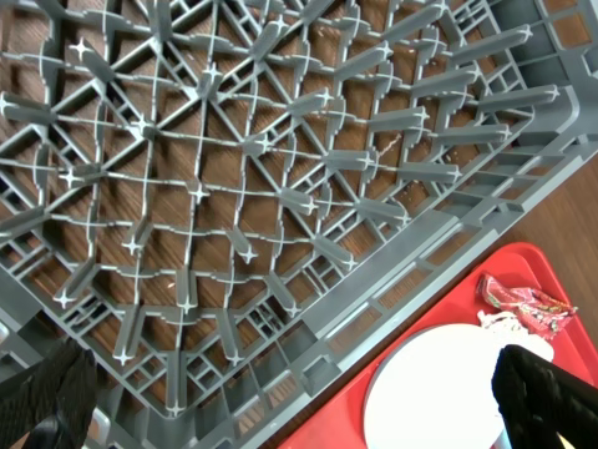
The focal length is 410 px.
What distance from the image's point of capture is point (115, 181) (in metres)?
0.321

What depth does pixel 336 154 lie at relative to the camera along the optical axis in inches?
13.46

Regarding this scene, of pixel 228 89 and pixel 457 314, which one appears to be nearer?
pixel 228 89

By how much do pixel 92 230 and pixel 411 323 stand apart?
317 millimetres

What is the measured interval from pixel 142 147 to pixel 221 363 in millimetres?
200

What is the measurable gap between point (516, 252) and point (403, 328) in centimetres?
15.0

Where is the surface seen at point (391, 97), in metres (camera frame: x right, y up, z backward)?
(0.085, 0.116, -0.371)

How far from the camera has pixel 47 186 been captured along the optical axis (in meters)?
0.301

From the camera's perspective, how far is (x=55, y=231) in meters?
0.314

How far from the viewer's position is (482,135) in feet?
1.105

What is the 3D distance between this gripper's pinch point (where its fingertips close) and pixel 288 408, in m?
0.216

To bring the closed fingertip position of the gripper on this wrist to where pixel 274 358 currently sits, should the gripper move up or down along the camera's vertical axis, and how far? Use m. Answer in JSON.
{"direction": "down", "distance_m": 0.085}

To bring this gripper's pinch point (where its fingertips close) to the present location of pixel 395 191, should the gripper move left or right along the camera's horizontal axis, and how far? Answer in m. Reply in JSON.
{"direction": "right", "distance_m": 0.092}

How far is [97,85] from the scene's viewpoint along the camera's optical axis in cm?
29.5

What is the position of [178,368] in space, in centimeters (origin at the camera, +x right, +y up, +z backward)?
(-10.4, -12.5, -34.8)

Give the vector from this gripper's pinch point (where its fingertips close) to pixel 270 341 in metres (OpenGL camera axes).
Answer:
(-0.024, -0.073, -0.276)

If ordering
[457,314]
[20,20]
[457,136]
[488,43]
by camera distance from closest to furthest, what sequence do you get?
[20,20], [488,43], [457,136], [457,314]

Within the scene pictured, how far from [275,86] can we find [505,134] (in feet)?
0.625

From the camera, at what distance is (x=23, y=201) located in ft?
0.979

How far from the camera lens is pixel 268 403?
0.303 metres

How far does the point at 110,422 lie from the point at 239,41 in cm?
30.5

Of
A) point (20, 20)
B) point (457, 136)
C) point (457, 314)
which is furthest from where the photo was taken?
point (457, 314)

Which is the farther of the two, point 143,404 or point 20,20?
point 143,404

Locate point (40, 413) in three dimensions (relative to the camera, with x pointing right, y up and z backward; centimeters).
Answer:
(-4.9, -3.6, -7.6)

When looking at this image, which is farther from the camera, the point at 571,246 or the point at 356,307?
the point at 571,246

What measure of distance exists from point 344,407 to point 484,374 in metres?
0.164

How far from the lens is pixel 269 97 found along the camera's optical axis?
0.337 meters
